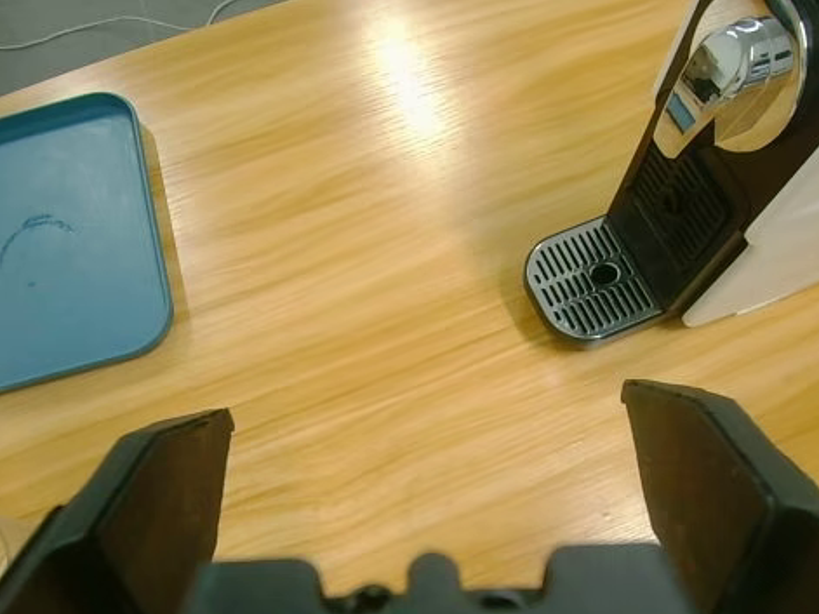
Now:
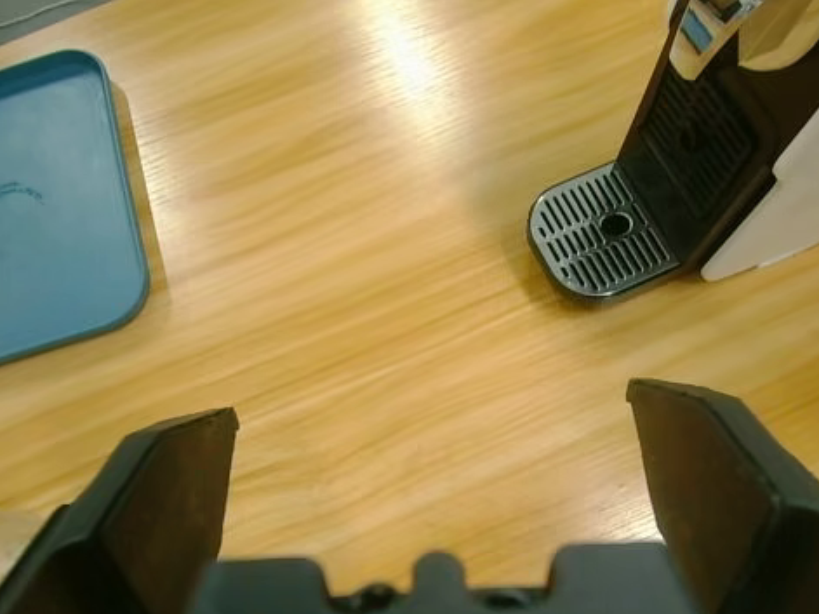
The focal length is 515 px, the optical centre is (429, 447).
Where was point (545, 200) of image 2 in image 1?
[540, 250]
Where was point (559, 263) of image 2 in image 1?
[552, 307]
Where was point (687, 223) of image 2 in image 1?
[669, 276]
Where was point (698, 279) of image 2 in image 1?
[679, 324]
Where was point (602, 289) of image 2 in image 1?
[591, 332]
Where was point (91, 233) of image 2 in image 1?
[118, 266]
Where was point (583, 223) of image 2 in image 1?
[575, 272]
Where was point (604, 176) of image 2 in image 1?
[594, 229]
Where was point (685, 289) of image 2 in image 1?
[668, 334]
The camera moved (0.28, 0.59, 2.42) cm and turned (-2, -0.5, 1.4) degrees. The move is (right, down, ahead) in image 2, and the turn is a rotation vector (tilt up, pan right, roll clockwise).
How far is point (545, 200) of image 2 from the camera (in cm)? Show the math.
Same point in image 1: (540, 250)
Lens distortion: small
Corrected for the turn = (540, 250) rotated by (2, 0.5, -1.4) degrees = (541, 226)
Parallax in y = 226 - 200 = 26 px
Pixels from centre = 226 - 447 = -221 px
Depth = (focal length * move down - pixels from centre * move ahead) / parallax = (515 * 0.59 - (-221) * 2.42) / 26 = (303.85 - (-534.82)) / 26 = 838.67 / 26 = 32.3 cm
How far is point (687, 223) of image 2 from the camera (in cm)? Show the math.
Same point in image 1: (669, 276)
Lens distortion: small
Corrected for the turn = (669, 276) rotated by (2, 0.5, -1.4) degrees = (673, 249)
Parallax in y = 249 - 223 = 26 px
Pixels from centre = 249 - 447 = -198 px
Depth = (focal length * move down - pixels from centre * move ahead) / parallax = (515 * 0.59 - (-198) * 2.42) / 26 = (303.85 - (-479.16)) / 26 = 783.01 / 26 = 30.1 cm
